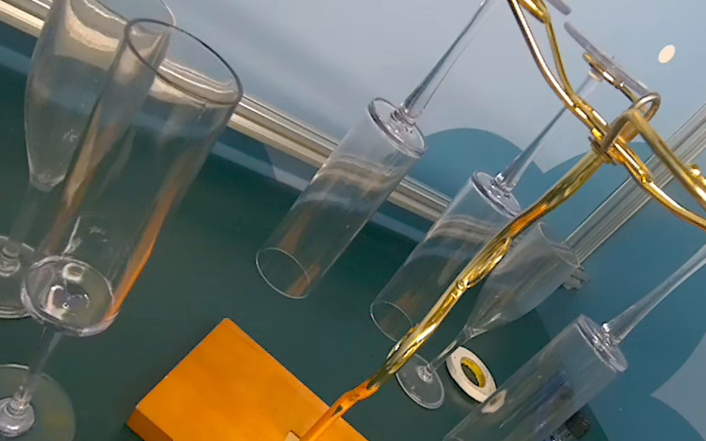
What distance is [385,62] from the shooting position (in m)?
0.676

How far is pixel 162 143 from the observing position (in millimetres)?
230

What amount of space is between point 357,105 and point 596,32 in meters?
0.318

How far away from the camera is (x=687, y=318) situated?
2.665 feet

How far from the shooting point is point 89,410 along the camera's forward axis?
1.208ft

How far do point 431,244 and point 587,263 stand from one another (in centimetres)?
64.3

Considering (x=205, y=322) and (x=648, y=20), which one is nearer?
(x=205, y=322)

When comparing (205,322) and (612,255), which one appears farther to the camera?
(612,255)

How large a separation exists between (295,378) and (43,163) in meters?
0.230

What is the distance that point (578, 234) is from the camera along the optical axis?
3.190ft

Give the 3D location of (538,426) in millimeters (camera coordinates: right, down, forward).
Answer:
(129, 134, 377)

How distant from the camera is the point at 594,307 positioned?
932 millimetres

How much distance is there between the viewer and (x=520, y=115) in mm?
788

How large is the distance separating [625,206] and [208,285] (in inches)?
28.18

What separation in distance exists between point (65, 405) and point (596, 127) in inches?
13.37

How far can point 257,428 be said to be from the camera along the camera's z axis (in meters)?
0.407

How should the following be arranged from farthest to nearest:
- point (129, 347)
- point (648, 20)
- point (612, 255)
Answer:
point (612, 255) > point (648, 20) > point (129, 347)

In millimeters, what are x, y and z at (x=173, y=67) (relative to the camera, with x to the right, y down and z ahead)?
(-66, -51, 226)

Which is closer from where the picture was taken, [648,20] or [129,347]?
[129,347]

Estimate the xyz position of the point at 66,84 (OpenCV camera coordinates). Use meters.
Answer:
(-0.142, -0.062, 0.308)

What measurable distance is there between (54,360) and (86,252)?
15.3cm

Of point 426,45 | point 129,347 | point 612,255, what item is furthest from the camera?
point 612,255

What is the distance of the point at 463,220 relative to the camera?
404 millimetres
